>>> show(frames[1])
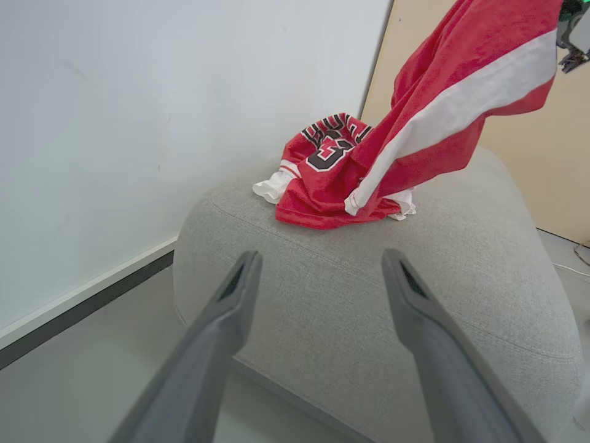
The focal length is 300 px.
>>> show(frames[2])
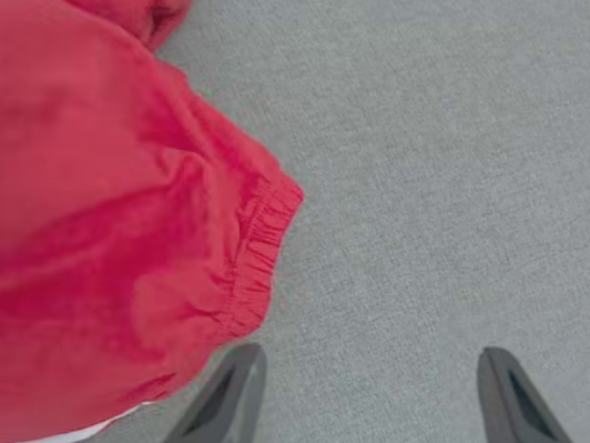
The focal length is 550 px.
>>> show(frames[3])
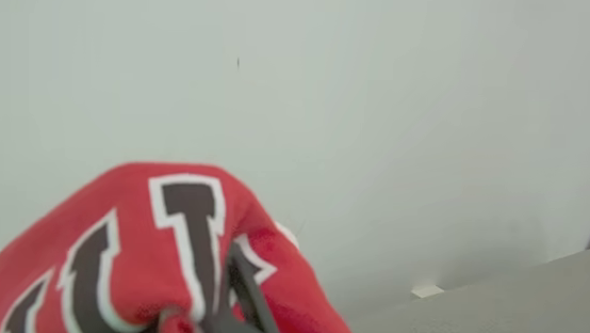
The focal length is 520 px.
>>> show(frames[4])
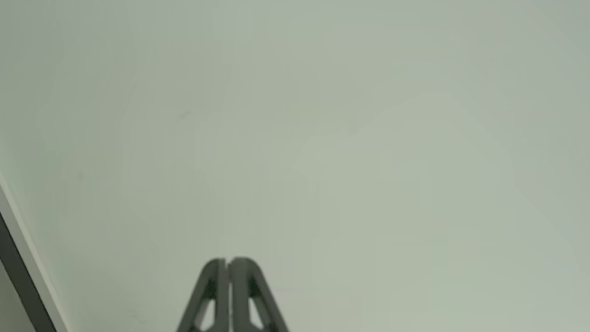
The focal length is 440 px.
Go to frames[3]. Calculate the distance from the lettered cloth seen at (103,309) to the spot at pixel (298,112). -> Roughly 70.1 cm
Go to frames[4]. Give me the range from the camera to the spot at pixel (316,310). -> Roughly 78.0 cm
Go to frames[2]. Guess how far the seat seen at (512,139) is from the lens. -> Roughly 33.9 cm
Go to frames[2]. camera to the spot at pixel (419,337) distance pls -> Roughly 28.0 cm
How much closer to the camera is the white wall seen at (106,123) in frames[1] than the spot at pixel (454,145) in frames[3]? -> 55.7 cm
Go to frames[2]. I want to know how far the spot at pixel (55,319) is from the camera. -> Roughly 19.0 cm
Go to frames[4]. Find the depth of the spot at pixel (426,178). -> Roughly 69.3 cm
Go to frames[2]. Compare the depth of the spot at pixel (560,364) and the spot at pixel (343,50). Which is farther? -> The spot at pixel (343,50)
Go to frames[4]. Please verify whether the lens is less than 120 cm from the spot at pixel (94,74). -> Yes
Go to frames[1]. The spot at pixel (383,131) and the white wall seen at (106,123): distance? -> Roughly 44.1 cm
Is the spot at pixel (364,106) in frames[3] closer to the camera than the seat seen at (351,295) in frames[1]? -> No
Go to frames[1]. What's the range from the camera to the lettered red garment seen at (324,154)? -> Roughly 38.3 cm
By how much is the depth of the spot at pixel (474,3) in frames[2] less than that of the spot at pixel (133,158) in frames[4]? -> 26.0 cm
